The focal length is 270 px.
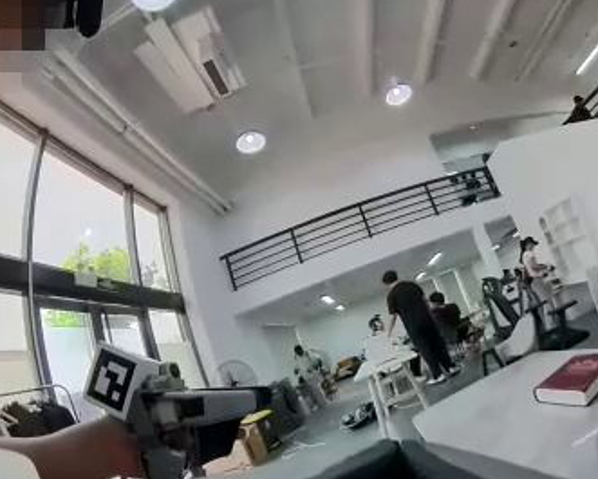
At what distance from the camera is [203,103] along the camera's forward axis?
4.68m

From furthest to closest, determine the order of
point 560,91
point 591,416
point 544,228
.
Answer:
1. point 560,91
2. point 544,228
3. point 591,416

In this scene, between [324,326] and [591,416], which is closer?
[591,416]

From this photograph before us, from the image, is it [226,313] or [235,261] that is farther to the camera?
[235,261]

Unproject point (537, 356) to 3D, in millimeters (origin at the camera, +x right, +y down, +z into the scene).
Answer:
(933, 444, 731)

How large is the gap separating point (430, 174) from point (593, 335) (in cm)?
467.3

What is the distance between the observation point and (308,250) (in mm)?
5794

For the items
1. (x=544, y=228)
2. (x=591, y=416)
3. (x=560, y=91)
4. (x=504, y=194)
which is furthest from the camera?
(x=560, y=91)

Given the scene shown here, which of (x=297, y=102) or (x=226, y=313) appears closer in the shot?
(x=226, y=313)

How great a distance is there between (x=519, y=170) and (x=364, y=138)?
138.29 inches

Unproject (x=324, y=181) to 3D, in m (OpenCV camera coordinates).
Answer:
(0.524, -1.284, 6.222)

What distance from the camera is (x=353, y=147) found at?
20.722ft

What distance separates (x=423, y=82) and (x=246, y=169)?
15.766 feet

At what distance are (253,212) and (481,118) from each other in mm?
5981

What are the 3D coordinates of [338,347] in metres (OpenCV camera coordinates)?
(1.103, 3.321, 7.969)

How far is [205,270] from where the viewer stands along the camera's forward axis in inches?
212.47

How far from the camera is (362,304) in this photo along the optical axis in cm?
808.0

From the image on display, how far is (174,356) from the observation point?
4056 millimetres

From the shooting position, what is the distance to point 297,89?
19.189 feet

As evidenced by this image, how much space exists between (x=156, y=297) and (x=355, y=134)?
5.22m

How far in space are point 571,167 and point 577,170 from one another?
115mm

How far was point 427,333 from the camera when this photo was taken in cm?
343.7

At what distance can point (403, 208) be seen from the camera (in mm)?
5563
